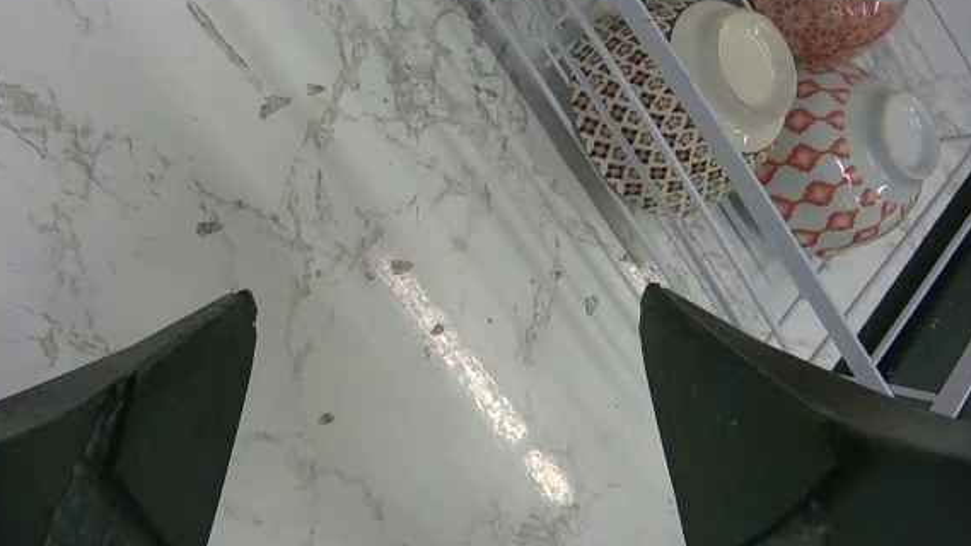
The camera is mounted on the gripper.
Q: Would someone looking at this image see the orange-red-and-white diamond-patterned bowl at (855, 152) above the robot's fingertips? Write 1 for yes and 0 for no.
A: 1
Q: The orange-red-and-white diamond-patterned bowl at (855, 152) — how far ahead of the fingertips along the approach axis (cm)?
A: Around 16.4 cm
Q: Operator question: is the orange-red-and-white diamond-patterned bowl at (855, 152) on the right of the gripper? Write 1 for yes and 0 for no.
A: 1
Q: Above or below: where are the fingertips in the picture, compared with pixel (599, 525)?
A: Above
